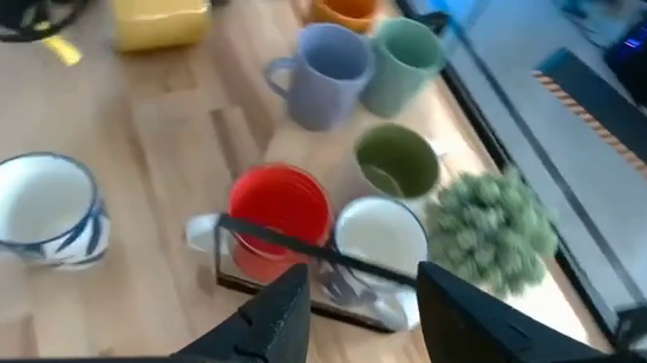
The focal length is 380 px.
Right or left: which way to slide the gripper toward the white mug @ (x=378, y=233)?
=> right
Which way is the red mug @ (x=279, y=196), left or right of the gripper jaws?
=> left
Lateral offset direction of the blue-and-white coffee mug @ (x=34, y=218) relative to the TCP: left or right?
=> left
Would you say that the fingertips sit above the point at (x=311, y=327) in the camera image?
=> yes
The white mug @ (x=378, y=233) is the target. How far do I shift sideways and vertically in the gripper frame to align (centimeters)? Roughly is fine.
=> 3 to the right, then 8 down
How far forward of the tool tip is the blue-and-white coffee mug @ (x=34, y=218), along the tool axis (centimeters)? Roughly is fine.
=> 19
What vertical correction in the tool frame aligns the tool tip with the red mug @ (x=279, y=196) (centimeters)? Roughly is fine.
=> 5 down
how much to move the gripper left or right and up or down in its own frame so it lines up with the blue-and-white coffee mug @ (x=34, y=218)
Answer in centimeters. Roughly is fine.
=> 26 to the left, then 6 down
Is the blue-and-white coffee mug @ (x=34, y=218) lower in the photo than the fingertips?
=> no
